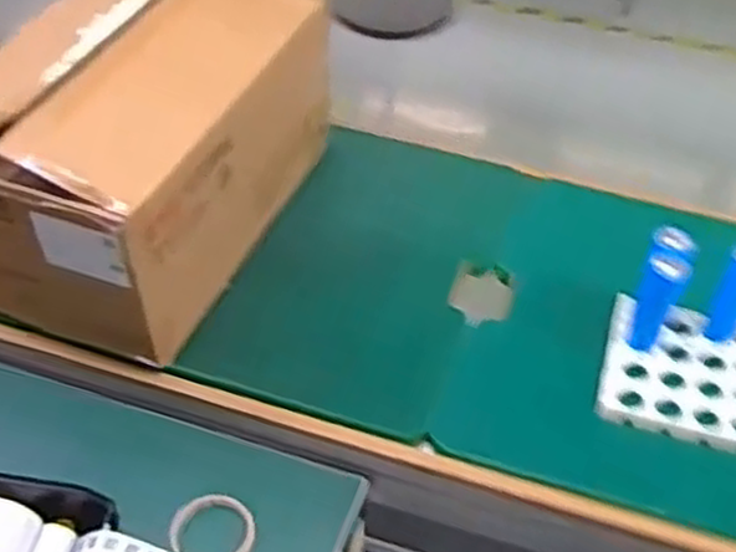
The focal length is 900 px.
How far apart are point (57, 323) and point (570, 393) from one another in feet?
2.07

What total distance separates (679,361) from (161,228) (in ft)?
1.99

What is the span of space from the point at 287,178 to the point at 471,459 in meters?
0.46

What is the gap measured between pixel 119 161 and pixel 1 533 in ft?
1.46

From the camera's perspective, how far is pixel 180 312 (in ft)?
3.51

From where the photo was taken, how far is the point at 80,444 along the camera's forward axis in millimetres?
1099

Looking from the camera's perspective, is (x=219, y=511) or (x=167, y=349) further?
(x=167, y=349)

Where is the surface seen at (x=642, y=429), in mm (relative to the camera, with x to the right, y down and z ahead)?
(310, 173, 989)

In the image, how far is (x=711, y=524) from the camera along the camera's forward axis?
940mm

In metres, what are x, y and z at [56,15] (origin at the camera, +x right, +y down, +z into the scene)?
(-0.366, -0.302, 1.117)

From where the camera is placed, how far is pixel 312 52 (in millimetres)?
1172

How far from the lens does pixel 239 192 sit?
1.11 m

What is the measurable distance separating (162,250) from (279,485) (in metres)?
0.32

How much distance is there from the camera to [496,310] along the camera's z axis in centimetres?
112.1

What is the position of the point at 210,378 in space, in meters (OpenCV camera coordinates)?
(-0.184, 0.122, 1.055)

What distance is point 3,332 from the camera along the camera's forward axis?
115.8cm

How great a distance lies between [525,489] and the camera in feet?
3.27

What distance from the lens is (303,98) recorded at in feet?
3.89

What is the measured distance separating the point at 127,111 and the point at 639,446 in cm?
70.3
